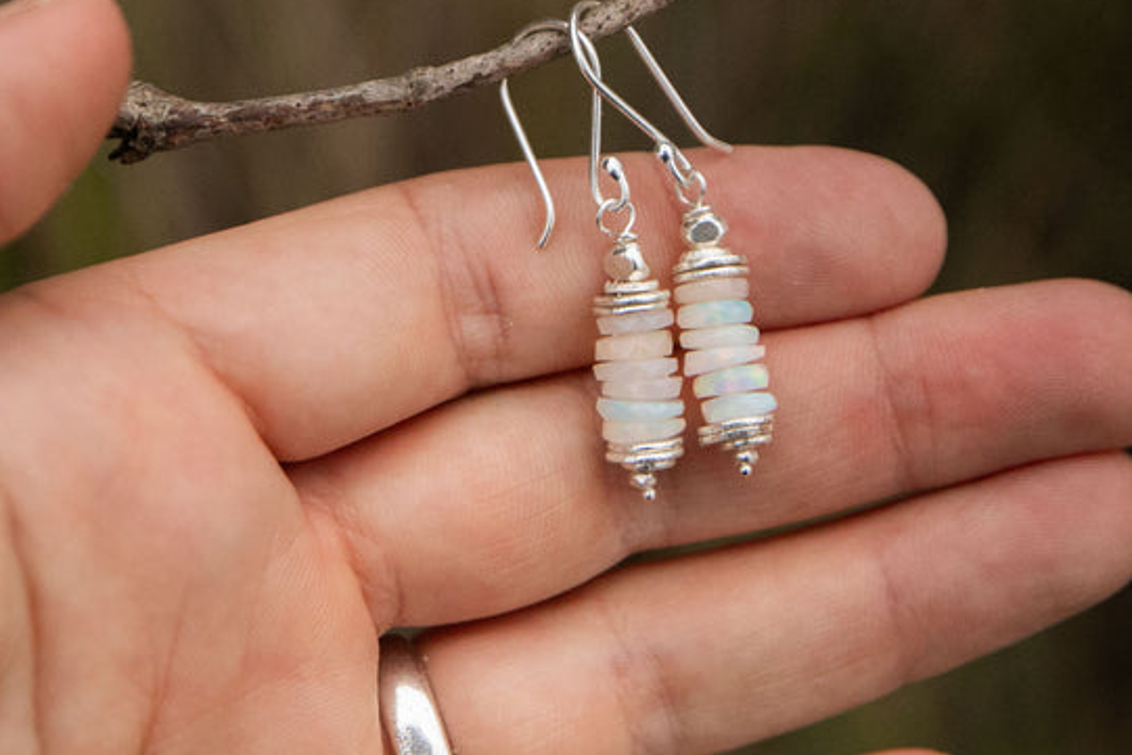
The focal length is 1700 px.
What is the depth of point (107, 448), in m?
0.120
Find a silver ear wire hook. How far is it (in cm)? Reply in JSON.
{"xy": [595, 153], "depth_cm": 13.9}
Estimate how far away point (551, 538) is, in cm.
14.0
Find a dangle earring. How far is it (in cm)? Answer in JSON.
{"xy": [622, 318], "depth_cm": 13.4}
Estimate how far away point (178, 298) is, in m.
0.127
